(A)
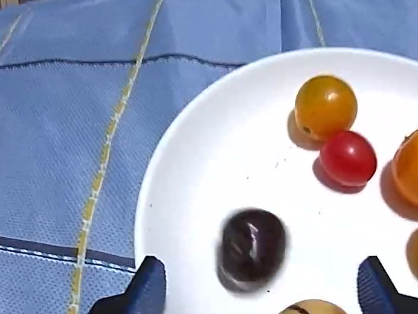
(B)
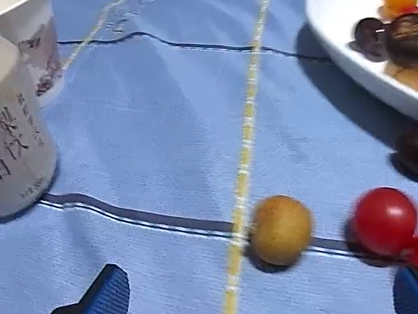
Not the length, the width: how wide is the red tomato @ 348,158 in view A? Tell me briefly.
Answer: The red tomato @ 348,158 in view A: about 3.1 cm.
